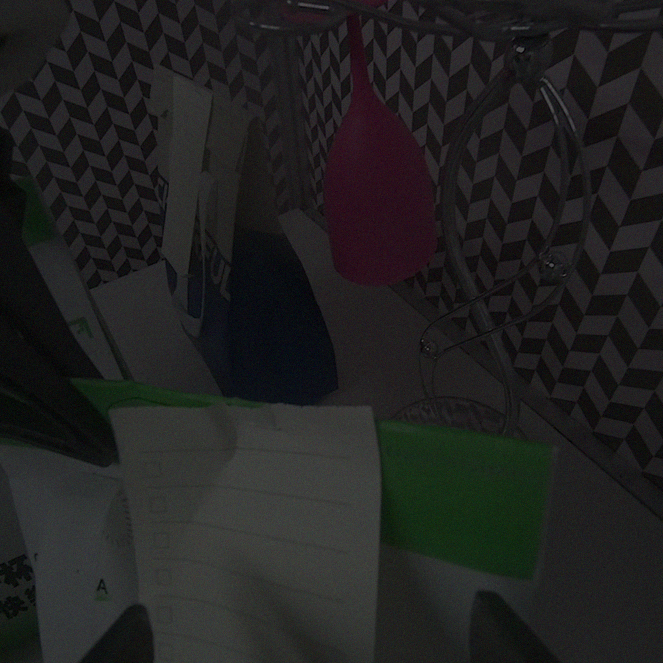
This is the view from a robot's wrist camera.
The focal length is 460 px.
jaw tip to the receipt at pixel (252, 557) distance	2.3 cm
